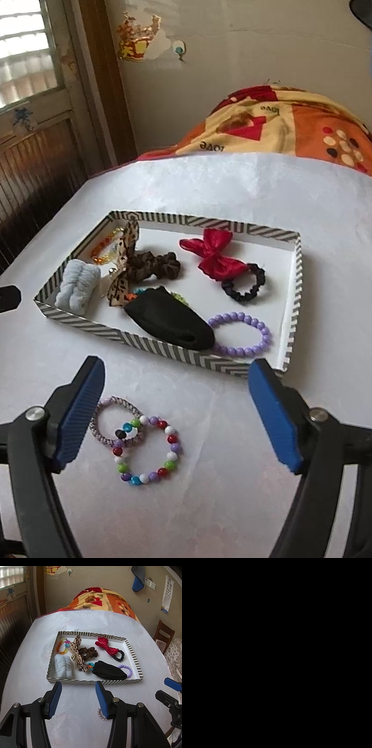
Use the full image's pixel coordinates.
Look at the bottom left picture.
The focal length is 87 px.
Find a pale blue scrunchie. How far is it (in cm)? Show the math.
Location: (63, 668)
Edges: (62, 654), (64, 679)
Apparent span = sqrt((64 - 62)**2 + (679 - 654)**2) = 25 px
Real span ~ 7.6 cm
Distance = focal length * real span / apparent span = 87 * 7.6 / 25 = 26.4 cm
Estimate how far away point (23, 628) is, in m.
0.481
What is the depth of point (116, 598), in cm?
53.4
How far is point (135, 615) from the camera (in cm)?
53.5
